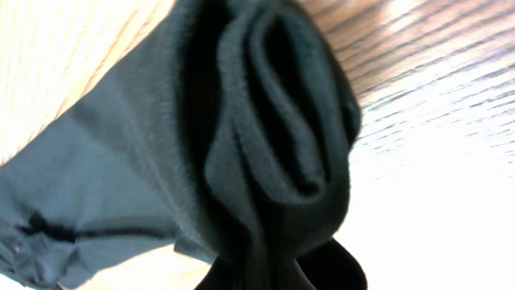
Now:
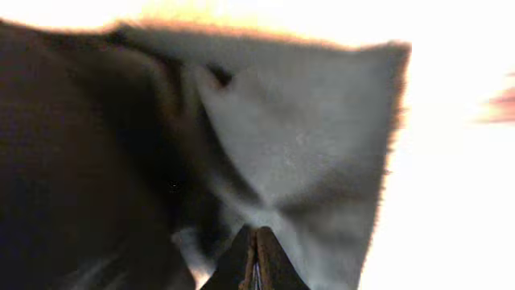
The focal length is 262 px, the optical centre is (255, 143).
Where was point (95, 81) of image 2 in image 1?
out of view
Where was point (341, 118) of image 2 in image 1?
[89, 162]
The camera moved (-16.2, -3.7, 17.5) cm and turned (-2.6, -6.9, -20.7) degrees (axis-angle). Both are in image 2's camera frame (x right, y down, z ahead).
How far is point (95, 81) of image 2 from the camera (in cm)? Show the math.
In image 1: out of view, so can't triangulate
Estimated depth ≈ 11.5 cm
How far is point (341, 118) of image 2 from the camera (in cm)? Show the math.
In image 1: (89, 162)
Lens distortion: small
With the camera's turn undone = (89, 162) rotated by (2.6, 6.9, 20.7) degrees = (135, 99)
Disparity in x = 135 - 341 = -206 px
Pixels from centre = 135 - 255 = -120 px
Depth = (focal length × move right - pixels from centre × move ahead) / disparity = (262 × (-16.2) - (-120) × 17.5) / (-206) = (-4244.4 - (-2100)) / (-206) = -2144.4 / (-206) = 10.4 cm
